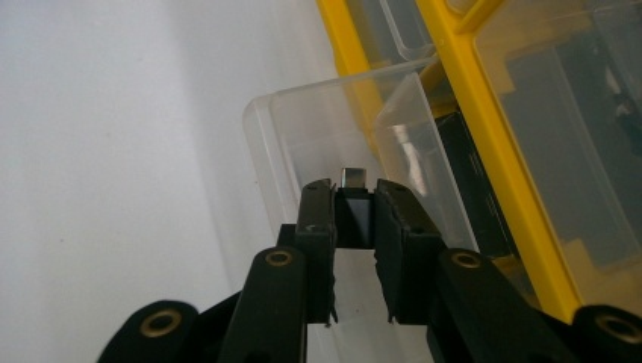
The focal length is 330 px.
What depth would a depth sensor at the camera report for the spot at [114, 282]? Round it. ~21 cm.
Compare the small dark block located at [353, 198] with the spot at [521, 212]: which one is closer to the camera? The small dark block located at [353, 198].
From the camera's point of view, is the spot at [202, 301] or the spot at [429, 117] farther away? The spot at [202, 301].
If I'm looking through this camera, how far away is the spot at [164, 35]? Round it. ~24 cm.
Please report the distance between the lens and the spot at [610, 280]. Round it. ~12 cm.
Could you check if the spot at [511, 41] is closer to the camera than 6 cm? No.
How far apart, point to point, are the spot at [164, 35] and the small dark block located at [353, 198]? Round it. ~23 cm.
